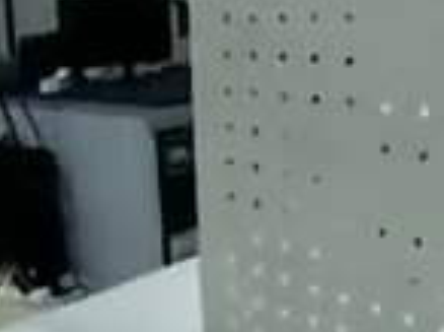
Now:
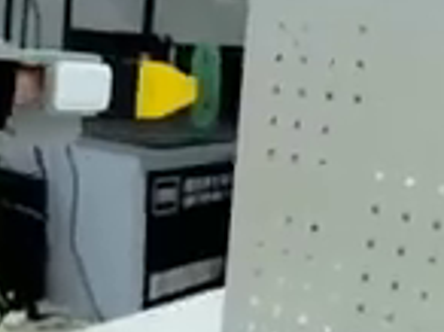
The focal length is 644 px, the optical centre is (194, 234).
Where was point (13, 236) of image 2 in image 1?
[31, 212]
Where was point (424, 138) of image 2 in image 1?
[395, 56]
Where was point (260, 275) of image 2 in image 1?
[234, 232]
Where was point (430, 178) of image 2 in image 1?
[407, 102]
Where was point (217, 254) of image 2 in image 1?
hidden
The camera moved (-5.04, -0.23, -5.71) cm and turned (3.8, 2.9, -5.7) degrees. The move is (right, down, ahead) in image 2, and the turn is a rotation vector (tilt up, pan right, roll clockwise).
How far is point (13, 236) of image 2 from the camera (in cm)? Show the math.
Same point in image 1: (31, 212)
Lens distortion: too large to triangulate
Depth by eye ≈ 271.6 cm
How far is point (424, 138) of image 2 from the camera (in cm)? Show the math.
Same point in image 1: (395, 56)
Lens distortion: too large to triangulate
Depth by eye ≈ 42.0 cm
